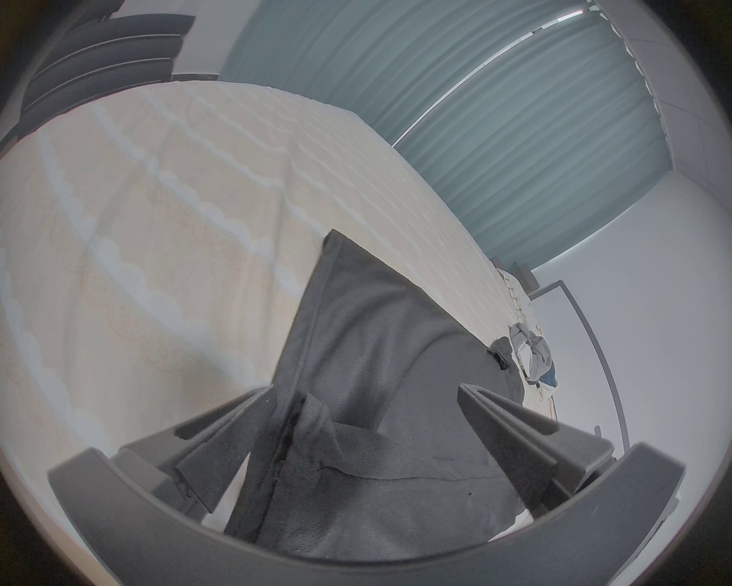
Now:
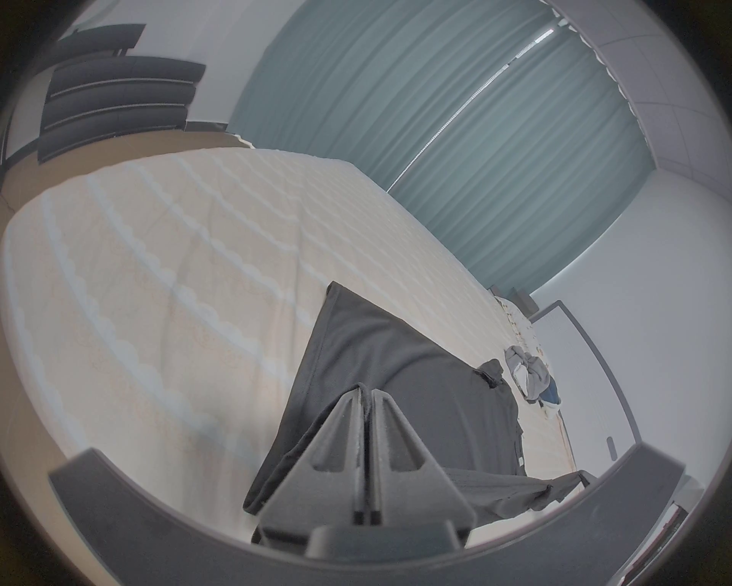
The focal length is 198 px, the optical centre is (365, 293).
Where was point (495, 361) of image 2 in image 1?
[505, 339]
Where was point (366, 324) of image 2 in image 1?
[376, 292]
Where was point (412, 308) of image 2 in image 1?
[427, 273]
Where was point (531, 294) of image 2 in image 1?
[532, 270]
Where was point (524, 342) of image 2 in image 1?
[524, 319]
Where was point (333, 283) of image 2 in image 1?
[333, 232]
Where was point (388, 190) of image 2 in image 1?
[393, 145]
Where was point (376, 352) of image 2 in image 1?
[391, 332]
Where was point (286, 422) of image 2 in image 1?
[259, 457]
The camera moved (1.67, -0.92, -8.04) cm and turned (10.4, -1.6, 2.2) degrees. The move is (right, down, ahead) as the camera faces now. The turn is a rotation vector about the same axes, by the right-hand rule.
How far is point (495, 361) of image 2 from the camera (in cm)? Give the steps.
Match in image 1: (505, 339)
Lens distortion: too large to triangulate
Depth ≈ 49.4 cm
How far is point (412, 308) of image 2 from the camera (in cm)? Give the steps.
Match in image 1: (427, 273)
Lens distortion: small
Corrected for the turn = (427, 273) rotated by (-10.4, 1.6, -2.2) degrees = (433, 307)
Shift in x = 433 - 412 = 21 px
Pixels from centre = 433 - 365 = 68 px
Depth = (focal length · move right - pixels from centre · move ahead) / shift = (198 · 1.67 - 68 · (-8.04)) / 21 = (330.66 - (-546.72)) / 21 = 877.38 / 21 = 41.8 cm
